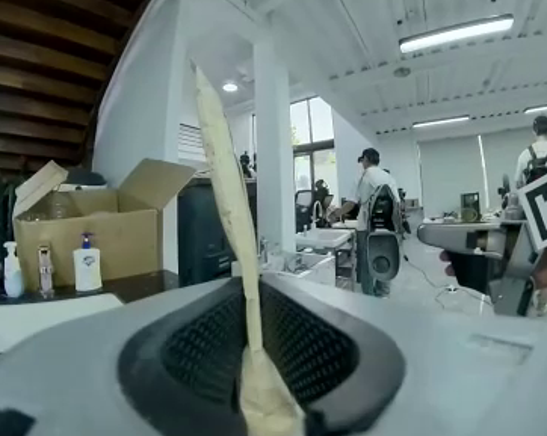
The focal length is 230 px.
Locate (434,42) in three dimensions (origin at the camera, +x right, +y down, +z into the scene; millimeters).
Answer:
(1555, -1500, 1501)

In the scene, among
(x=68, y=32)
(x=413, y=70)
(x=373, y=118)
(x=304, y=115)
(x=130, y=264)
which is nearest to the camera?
(x=130, y=264)

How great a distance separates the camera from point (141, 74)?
133.0 cm

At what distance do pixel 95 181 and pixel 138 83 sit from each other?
0.830 metres

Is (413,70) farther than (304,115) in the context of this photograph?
No

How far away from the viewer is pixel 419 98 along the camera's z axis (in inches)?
140.60

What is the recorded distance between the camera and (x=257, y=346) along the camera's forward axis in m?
0.110

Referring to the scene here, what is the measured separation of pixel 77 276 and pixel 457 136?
683.0cm

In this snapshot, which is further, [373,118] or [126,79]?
[373,118]

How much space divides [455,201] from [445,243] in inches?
246.93

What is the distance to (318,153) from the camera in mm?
5083

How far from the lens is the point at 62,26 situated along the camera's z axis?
2.806 feet

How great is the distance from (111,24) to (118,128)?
87.8cm

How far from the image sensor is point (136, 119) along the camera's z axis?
135.2 centimetres

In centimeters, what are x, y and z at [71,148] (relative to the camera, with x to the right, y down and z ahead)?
(-217.7, -66.0, 182.8)

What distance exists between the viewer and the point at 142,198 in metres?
0.995

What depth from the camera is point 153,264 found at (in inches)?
36.28

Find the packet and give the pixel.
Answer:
(228, 193)
